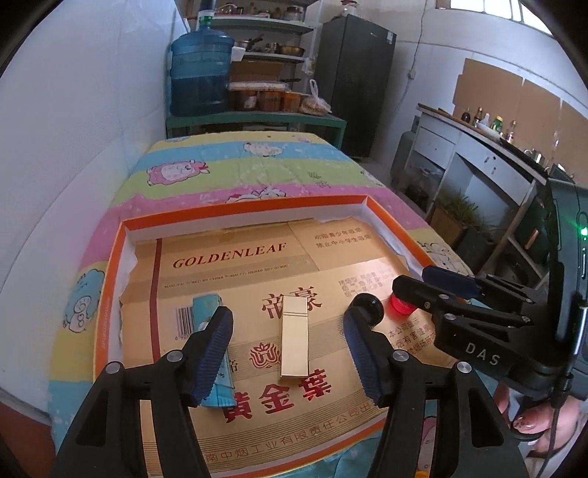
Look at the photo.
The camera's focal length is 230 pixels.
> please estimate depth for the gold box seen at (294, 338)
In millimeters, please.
approximately 143 mm
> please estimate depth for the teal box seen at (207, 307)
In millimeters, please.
approximately 154 mm
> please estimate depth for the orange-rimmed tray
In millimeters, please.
approximately 237 mm
